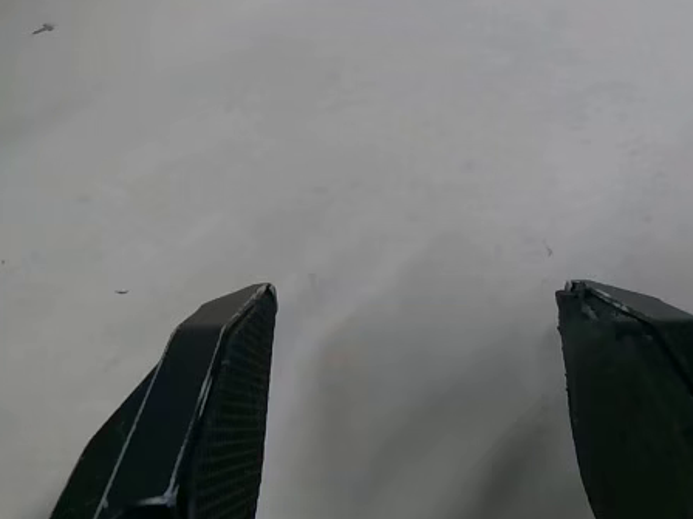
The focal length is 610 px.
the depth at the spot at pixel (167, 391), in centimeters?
Maybe 6.7 centimeters.
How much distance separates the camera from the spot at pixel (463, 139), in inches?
Close to 6.4 inches.
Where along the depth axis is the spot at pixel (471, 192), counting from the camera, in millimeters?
151 millimeters from the camera.
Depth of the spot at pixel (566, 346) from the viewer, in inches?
Approximately 3.7 inches.
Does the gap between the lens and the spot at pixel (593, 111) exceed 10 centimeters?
yes
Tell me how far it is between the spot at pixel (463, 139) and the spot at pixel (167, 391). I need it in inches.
~4.6 inches
